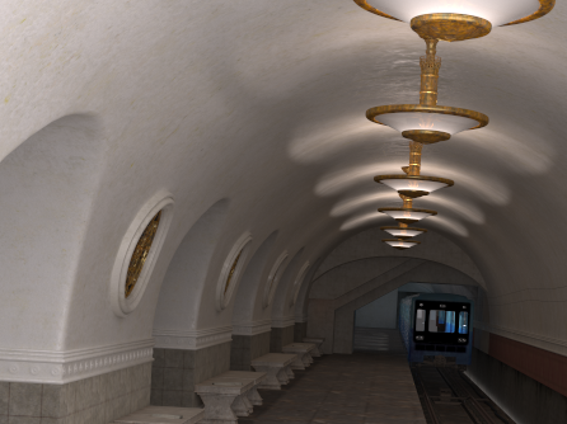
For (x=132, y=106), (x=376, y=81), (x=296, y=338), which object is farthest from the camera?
(x=296, y=338)

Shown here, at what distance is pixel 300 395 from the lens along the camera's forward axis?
64.7 feet

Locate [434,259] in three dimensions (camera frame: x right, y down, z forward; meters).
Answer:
(4.43, 1.39, 32.99)

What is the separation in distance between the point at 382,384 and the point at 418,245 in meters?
10.3

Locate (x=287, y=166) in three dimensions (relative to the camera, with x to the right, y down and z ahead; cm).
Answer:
(7, -58, 1486)

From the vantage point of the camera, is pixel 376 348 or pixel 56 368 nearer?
pixel 56 368

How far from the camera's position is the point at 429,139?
910 centimetres

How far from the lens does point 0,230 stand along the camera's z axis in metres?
8.81

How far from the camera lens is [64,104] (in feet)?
22.8

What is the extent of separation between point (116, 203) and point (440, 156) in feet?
28.7

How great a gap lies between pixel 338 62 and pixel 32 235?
3210mm

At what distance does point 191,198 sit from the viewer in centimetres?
1170

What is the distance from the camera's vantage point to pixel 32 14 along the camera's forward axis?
18.8 ft

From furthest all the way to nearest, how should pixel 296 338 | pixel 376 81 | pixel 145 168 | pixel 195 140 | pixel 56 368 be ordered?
1. pixel 296 338
2. pixel 376 81
3. pixel 195 140
4. pixel 145 168
5. pixel 56 368

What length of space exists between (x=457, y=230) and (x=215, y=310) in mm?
13680

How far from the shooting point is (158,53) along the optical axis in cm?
756

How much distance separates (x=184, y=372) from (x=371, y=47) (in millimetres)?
6327

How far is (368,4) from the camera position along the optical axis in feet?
18.9

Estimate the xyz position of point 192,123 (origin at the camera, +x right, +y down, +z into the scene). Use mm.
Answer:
(-746, -727, 9639)

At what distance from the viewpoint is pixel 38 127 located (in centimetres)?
680

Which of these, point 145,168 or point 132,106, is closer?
point 132,106

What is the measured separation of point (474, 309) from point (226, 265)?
24726mm

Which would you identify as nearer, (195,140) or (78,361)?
(78,361)
